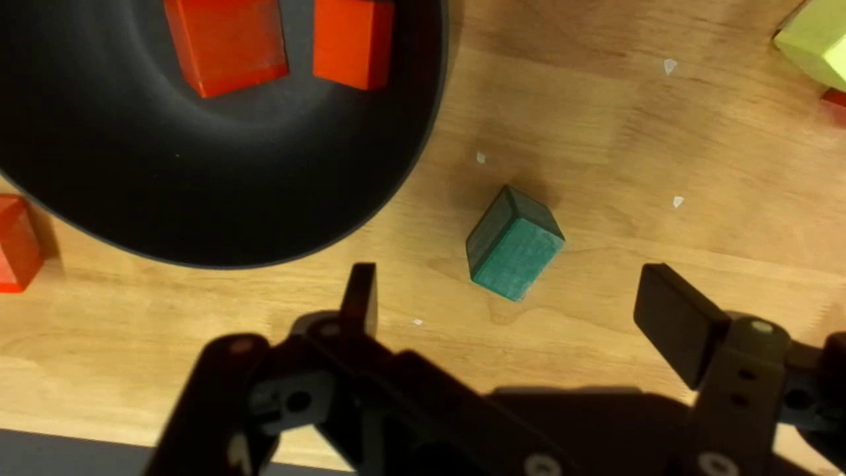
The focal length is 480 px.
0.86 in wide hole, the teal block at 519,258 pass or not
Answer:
no
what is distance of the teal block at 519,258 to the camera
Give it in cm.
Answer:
22.2 cm
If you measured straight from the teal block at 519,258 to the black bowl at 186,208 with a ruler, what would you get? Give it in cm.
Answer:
14.8 cm
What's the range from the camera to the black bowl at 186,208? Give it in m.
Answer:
0.209 m
